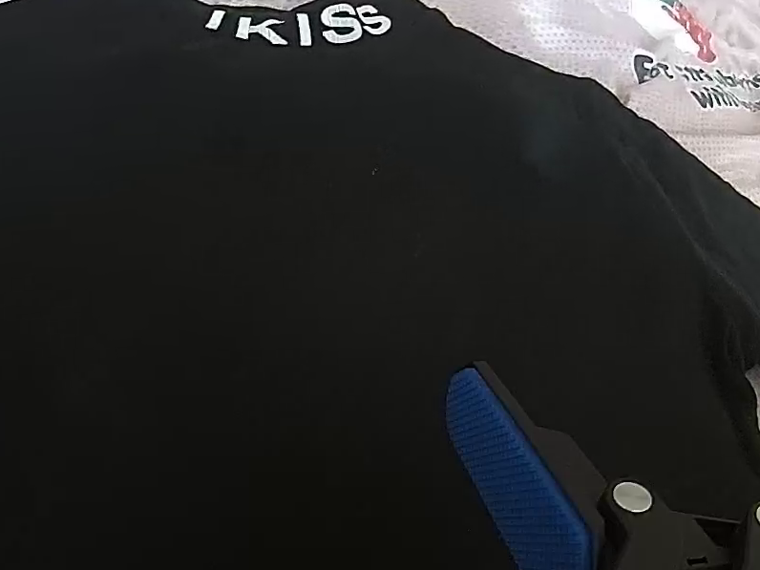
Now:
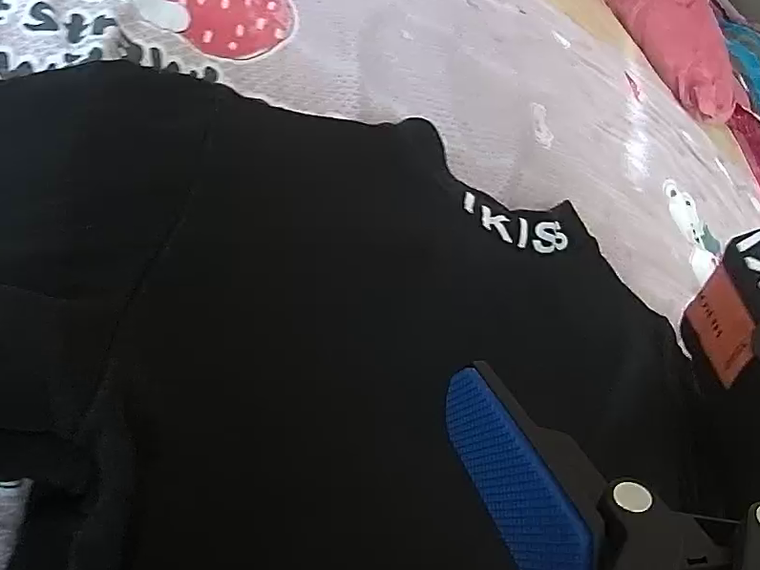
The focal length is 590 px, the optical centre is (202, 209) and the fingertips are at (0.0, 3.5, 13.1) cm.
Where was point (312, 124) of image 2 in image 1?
out of view
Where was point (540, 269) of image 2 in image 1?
[353, 61]
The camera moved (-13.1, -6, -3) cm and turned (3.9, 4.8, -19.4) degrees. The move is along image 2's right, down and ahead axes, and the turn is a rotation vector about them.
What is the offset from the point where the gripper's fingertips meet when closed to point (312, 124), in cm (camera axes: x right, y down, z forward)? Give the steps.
Match in image 1: out of view, so can't triangulate
Depth by eye ≈ 26.7 cm
Right of the camera = (x - centre x) × depth / focal length = (312 - 202) × 26.7 / 590 = 5.0 cm
Down from the camera = (y - centre y) × depth / focal length = (124 - 209) × 26.7 / 590 = -3.8 cm
Offset = (right, down, depth) - fingertips = (5.0, -3.8, 26.7) - (0.0, 3.5, 13.1) = (5.0, -7.3, 13.6) cm
Between the fingers? no
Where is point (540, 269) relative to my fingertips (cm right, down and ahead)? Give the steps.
Match in image 1: (353, 61)
Lens distortion: too large to triangulate
Depth by eye ≈ 28.9 cm
Right of the camera ≈ 18.9 cm
Down from the camera ≈ 3.4 cm
Offset = (right, down, depth) - fingertips = (18.9, 3.4, 28.9) - (0.0, 3.5, 13.1) = (18.9, -0.1, 15.8) cm
Between the fingers? no
